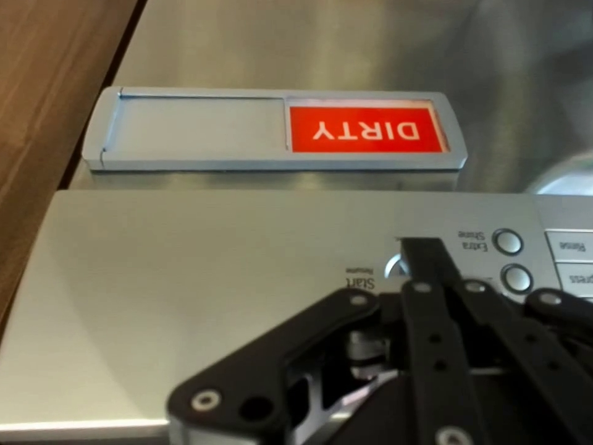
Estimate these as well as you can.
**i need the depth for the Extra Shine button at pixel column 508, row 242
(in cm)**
18.0cm

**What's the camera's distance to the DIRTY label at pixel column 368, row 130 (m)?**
0.226m

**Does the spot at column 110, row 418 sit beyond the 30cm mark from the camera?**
no

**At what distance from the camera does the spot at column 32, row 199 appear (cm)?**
22.0cm

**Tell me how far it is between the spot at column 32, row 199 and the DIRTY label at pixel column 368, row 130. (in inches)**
6.3in

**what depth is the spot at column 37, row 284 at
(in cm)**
17.4cm

